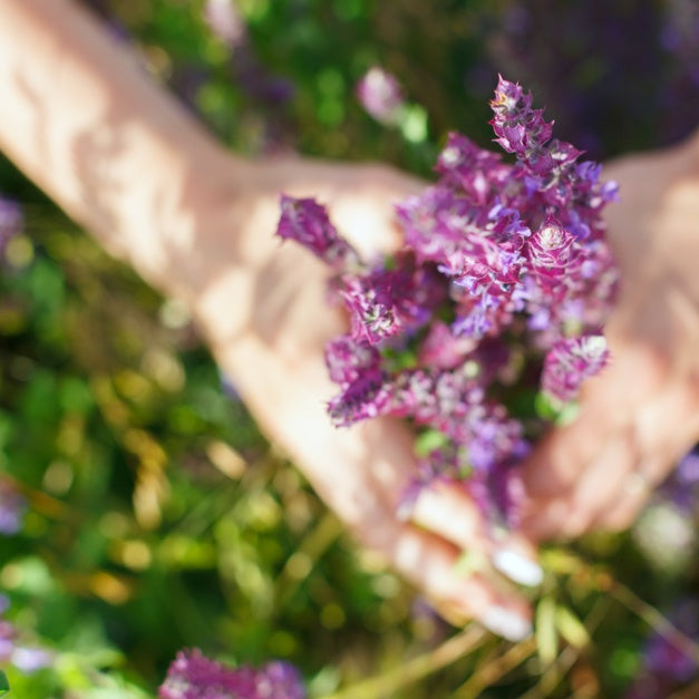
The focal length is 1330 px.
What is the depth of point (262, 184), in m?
0.519
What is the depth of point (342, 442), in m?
0.499
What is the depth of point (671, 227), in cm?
51.5
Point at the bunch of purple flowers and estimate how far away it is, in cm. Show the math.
Pixel: (474, 299)
Endpoints: (421, 476), (530, 94)
Size in pixels = √((530 − 421)² + (476 − 94)²) = 397 px
Physical size ≈ 12.0 cm
Distance = focal length × physical size ÷ size in pixels = 1330 × 12.0 ÷ 397 = 40.2 cm
